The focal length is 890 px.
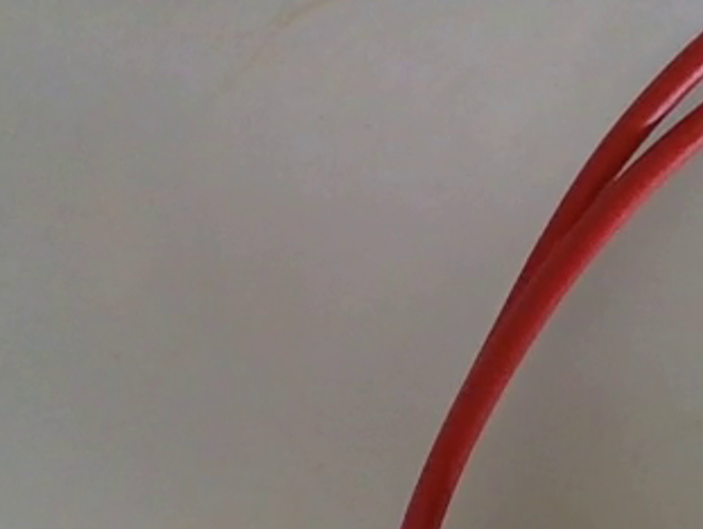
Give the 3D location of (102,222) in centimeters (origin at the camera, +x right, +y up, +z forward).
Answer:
(-3.2, 0.5, 11.7)

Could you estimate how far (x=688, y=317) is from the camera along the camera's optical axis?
9.0cm

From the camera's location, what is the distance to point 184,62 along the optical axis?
111 mm

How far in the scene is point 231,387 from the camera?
0.364 feet

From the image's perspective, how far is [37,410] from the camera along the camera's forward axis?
12.3 centimetres

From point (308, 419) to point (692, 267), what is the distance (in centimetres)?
4.7

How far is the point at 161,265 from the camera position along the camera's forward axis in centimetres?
11.4

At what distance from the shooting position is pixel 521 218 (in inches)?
3.79

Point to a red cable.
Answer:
(554, 270)

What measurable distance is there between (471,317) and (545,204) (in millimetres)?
15

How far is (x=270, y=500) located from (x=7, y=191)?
55mm

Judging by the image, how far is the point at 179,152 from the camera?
11.2 centimetres

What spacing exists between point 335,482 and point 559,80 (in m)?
0.05

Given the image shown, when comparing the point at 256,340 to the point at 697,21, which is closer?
the point at 697,21

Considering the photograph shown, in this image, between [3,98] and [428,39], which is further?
[3,98]

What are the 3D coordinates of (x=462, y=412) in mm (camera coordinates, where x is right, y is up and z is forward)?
(11, -14, 85)

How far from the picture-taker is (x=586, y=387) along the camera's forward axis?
0.09 meters
